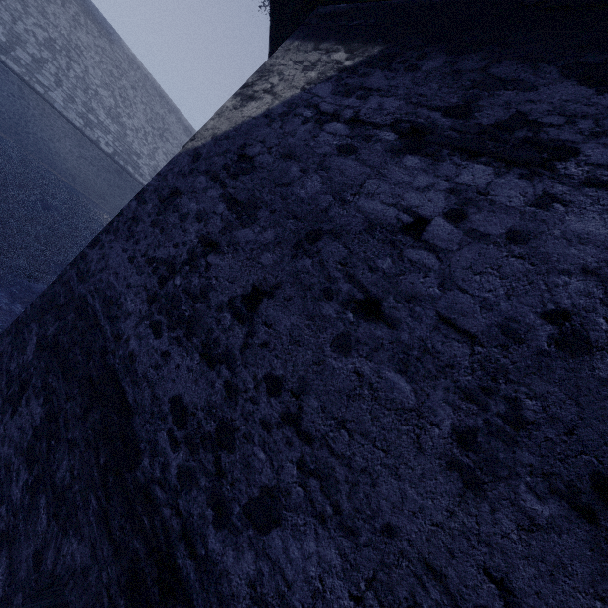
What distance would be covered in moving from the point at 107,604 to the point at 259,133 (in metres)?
4.34

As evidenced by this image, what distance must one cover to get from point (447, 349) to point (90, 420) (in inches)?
119

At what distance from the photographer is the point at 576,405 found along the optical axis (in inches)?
57.1

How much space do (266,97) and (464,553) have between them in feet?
15.4

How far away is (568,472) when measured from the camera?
4.51 feet

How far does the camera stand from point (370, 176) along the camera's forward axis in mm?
2595

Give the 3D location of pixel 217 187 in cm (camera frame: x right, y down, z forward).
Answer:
(-98, -131, 357)

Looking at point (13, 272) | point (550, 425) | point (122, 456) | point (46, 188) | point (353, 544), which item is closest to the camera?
point (550, 425)

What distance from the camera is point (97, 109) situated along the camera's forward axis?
1915cm

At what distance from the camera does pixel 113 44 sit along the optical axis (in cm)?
2113

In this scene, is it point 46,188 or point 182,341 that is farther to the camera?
point 46,188

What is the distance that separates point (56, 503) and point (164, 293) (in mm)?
1951

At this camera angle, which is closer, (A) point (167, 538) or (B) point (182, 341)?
(A) point (167, 538)

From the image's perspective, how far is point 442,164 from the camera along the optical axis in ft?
7.63

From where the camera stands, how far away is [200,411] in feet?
7.68

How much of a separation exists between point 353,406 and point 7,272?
8.64 metres

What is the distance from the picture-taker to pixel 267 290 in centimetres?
254

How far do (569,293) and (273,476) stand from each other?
1908 millimetres

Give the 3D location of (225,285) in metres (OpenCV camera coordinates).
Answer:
(-0.69, -0.17, 2.78)

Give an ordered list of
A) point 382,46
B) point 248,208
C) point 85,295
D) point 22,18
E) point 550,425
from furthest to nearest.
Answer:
point 22,18 → point 85,295 → point 382,46 → point 248,208 → point 550,425

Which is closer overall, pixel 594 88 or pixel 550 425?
pixel 550 425

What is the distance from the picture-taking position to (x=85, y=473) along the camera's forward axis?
2.59 metres

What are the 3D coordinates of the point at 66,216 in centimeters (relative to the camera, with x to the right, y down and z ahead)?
(-945, -348, 1248)
